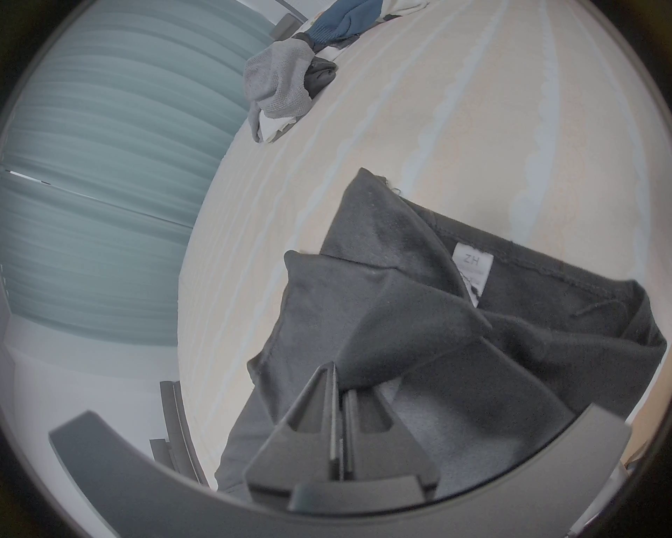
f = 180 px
> Is point [288, 183] in front of point [412, 131], as seen from the camera?
No
> Find the depth of point [338, 209].
About 132 mm
> Using depth, how far is point [272, 204] from point [474, 197]?
About 223 mm
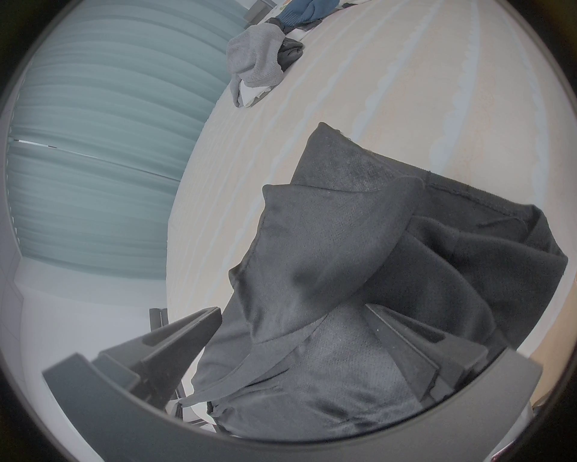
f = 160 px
> Is point [175, 146] in front of point [367, 110], as seen from the camera?
No
> Find the depth of point [197, 224].
About 414 mm
> Using depth, how far is point [237, 230] from point [183, 140]?
About 1390 mm
